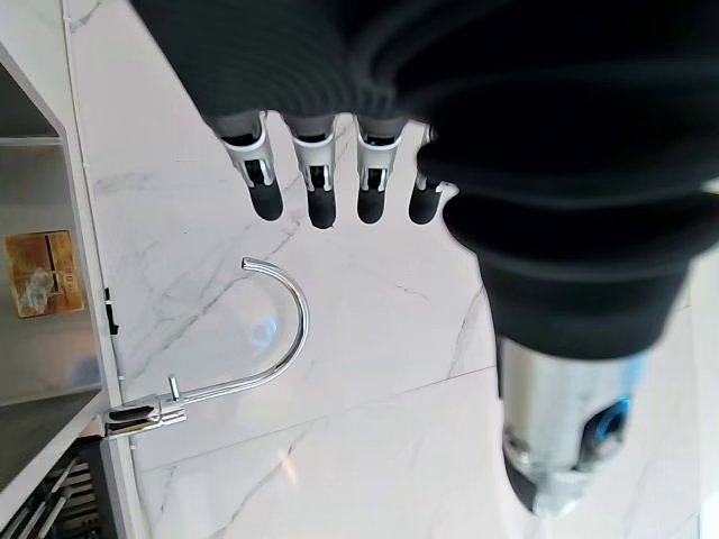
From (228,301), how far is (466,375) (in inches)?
22.27

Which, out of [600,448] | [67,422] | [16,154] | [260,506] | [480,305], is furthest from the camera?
[480,305]

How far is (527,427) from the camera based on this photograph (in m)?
0.073

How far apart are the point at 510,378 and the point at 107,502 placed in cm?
58.1

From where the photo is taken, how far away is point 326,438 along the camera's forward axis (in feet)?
2.357

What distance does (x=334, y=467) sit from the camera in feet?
2.385

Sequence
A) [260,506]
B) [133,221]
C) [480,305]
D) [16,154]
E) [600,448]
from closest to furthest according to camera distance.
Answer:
[600,448], [16,154], [133,221], [260,506], [480,305]

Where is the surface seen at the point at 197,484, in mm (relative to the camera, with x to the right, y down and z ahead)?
(-304, 349, 632)

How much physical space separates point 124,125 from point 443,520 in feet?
3.419

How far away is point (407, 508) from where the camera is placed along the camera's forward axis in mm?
797

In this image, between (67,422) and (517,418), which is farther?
(67,422)

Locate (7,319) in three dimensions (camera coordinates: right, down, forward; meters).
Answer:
(-0.459, 0.037, 0.445)

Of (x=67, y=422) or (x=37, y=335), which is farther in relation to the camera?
(x=37, y=335)

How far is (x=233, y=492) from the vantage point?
0.656 m

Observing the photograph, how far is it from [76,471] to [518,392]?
0.571 meters

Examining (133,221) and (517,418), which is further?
(133,221)

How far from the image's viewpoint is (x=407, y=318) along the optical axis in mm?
778

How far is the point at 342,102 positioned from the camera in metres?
0.069

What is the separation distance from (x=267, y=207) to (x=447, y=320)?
2.268 ft

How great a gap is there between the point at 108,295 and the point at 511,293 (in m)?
0.678

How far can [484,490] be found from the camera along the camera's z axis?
880 mm

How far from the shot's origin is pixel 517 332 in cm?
6.4

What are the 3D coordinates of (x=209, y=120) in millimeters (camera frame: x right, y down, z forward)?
(-50, -55, 113)
